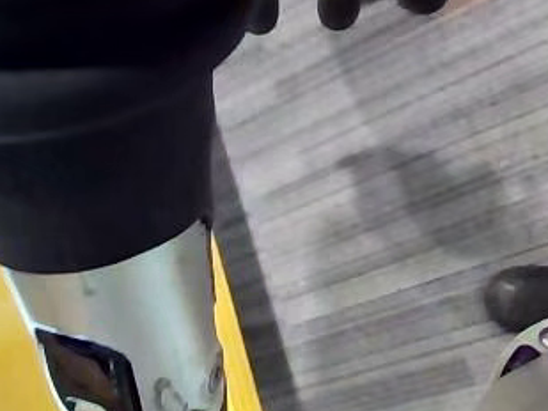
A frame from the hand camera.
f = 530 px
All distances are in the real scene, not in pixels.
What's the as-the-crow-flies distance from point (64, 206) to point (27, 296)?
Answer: roughly 1.8 cm
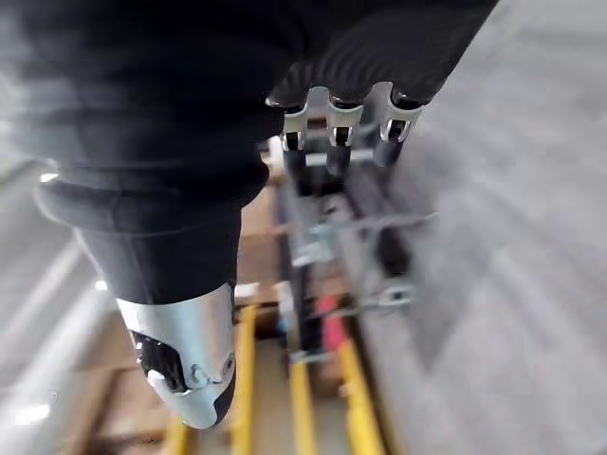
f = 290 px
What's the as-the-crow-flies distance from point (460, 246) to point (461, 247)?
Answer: roughly 0.6 cm
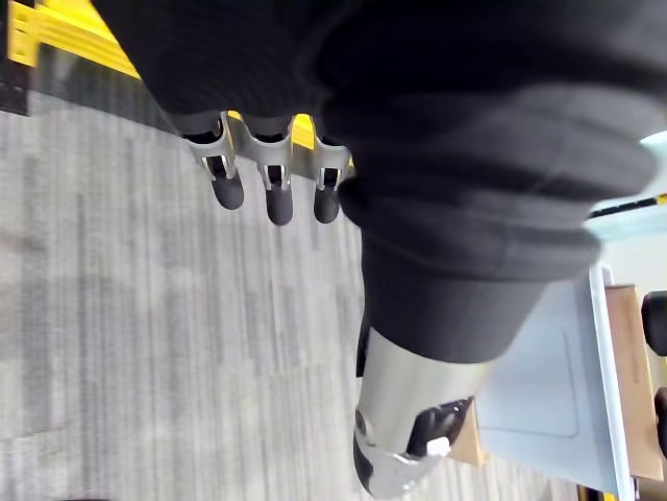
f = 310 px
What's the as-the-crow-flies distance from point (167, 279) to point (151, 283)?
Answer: roughly 2.4 cm
